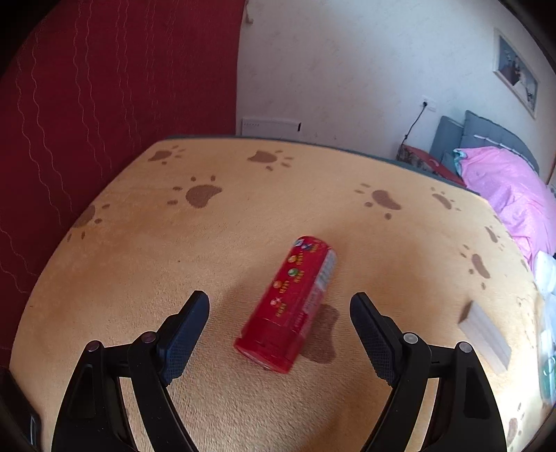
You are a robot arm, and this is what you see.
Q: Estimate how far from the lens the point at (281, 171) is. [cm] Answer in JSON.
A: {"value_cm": 27}
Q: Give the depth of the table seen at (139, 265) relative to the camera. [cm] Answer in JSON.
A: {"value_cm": 15}
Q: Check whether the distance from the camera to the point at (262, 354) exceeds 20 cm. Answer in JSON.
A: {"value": false}
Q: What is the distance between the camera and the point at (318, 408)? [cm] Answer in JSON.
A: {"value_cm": 9}
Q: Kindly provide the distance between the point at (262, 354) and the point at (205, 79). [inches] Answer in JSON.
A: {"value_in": 34}
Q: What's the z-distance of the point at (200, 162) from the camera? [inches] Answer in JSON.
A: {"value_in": 11}
